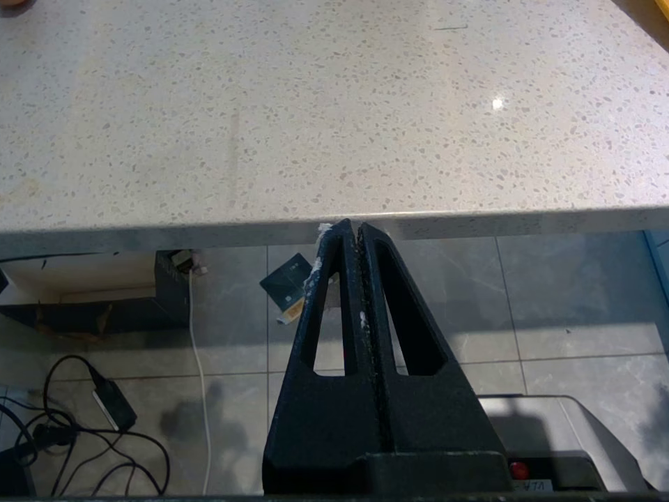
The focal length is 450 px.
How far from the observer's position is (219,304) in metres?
1.165

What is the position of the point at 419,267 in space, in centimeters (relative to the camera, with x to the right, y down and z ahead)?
(22.3, 4.5, 120.2)

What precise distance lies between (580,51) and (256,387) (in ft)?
3.145

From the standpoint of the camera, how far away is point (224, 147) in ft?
0.951

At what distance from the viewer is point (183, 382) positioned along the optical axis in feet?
3.572

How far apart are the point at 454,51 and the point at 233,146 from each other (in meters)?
0.176

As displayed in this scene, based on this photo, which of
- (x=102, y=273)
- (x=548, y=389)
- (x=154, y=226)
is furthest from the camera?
(x=548, y=389)

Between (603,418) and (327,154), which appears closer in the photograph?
(327,154)

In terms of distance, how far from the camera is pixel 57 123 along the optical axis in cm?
29.2

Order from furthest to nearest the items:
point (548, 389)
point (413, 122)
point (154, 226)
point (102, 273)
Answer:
1. point (548, 389)
2. point (102, 273)
3. point (413, 122)
4. point (154, 226)

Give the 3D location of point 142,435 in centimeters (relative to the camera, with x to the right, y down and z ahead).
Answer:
(-45.9, 44.1, 104.1)

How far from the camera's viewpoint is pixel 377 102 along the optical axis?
1.017 feet

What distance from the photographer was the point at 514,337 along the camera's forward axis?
112.6 cm

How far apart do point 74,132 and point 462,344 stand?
1.010 metres

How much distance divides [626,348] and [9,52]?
4.262ft

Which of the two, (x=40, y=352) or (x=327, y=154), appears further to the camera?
(x=40, y=352)

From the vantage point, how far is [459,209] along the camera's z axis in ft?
0.927

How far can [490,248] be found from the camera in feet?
4.013

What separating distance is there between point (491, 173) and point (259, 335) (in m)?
0.923

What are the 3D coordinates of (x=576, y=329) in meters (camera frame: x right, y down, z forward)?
(0.602, 0.196, 1.136)

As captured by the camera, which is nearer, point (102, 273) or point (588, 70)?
point (588, 70)

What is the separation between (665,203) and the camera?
292 millimetres

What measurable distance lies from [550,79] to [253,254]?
0.974 meters
